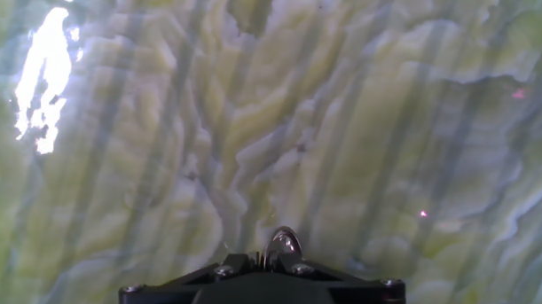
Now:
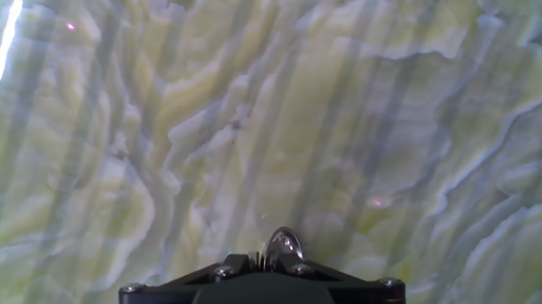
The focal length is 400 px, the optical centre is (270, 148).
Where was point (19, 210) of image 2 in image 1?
[98, 227]
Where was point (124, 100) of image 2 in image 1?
[197, 124]
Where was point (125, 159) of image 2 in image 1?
[196, 180]
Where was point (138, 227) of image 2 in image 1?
[207, 245]
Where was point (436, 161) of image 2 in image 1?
[507, 186]
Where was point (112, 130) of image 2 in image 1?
[184, 153]
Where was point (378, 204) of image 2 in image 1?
[446, 228]
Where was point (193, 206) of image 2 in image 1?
[259, 226]
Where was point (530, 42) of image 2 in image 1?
out of view
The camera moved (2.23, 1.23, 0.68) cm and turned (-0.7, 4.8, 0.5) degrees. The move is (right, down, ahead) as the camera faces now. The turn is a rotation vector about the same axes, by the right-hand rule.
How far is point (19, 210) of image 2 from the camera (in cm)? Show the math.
Match in image 1: (98, 227)
Lens distortion: small
Without the rotation = (98, 227) rotated by (0.7, -4.8, -0.5) degrees = (58, 227)
Disparity in x = 58 - 19 = 39 px
Pixels from centre = 58 - 270 = -212 px
Depth = (focal length * move right - pixels from centre * move ahead) / disparity = (400 * 2.23 - (-212) * 0.68) / 39 = (892 - (-144.16)) / 39 = 1036.16 / 39 = 26.6 cm
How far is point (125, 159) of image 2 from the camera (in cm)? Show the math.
Match in image 1: (196, 180)
Lens distortion: small
Without the rotation = (196, 180) rotated by (0.7, -4.8, -0.5) degrees = (161, 176)
Disparity in x = 161 - 125 = 36 px
Pixels from centre = 161 - 270 = -109 px
Depth = (focal length * move right - pixels from centre * move ahead) / disparity = (400 * 2.23 - (-109) * 0.68) / 36 = (892 - (-74.12)) / 36 = 966.12 / 36 = 26.8 cm
